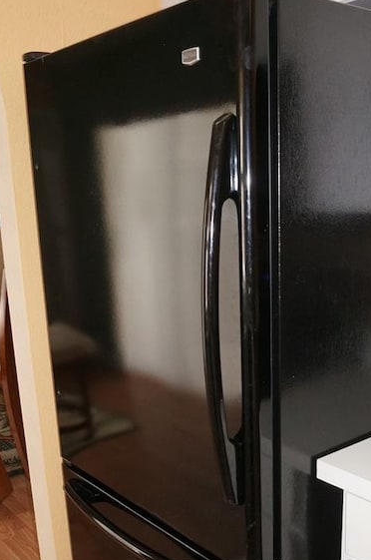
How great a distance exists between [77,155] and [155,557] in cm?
95

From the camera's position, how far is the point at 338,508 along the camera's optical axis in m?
1.46

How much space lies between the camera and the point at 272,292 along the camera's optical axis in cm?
126

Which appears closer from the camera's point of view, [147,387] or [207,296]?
[207,296]

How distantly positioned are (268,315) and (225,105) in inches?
14.8

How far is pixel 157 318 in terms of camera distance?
4.68 ft

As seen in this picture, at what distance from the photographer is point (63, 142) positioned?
64.5 inches

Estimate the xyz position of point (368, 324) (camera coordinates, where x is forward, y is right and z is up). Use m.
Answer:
(1.45, 0.40, -0.10)

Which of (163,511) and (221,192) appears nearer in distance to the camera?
(221,192)

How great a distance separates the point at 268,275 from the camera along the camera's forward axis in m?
1.25

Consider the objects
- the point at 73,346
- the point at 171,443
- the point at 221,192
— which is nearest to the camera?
the point at 221,192

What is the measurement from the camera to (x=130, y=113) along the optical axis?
141 centimetres

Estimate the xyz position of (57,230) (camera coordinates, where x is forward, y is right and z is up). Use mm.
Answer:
(1728, -318, 121)

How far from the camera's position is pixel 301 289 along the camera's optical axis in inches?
51.2

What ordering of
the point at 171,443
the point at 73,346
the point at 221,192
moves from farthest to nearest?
1. the point at 73,346
2. the point at 171,443
3. the point at 221,192

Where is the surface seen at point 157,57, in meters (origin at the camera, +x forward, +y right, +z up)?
(1.32, -0.05, 0.41)

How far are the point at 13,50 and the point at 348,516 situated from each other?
142 centimetres

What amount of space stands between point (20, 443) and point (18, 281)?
5.22ft

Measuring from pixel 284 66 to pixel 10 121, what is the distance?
91 cm

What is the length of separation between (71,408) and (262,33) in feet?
3.54

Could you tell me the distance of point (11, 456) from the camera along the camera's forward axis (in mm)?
3684

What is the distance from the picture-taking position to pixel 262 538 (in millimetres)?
1302

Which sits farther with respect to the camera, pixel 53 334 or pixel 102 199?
pixel 53 334
